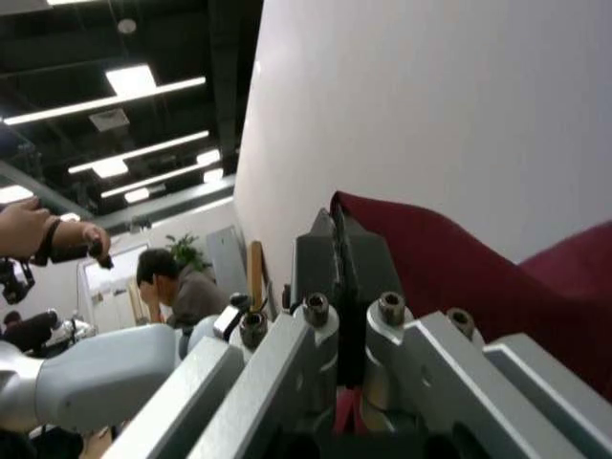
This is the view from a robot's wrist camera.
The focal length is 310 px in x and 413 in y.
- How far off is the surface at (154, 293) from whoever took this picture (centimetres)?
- About 185 cm.
